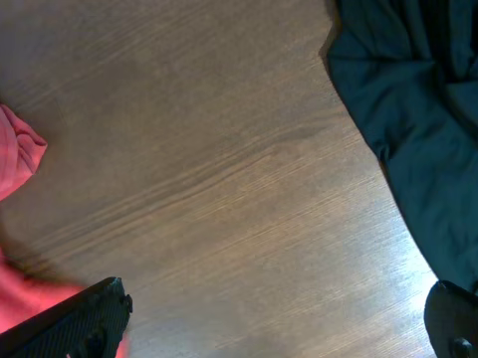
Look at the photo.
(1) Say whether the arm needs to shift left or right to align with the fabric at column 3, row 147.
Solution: left
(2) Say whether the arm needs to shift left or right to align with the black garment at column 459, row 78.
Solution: right
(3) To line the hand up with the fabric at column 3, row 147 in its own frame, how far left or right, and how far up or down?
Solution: left: 29 cm, down: 4 cm
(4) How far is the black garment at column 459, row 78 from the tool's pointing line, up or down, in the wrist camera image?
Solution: up: 3 cm
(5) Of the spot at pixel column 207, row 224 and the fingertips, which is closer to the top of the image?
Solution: the spot at pixel column 207, row 224
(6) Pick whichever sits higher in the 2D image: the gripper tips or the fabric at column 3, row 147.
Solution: the fabric at column 3, row 147
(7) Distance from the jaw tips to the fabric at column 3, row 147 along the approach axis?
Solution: 25 cm
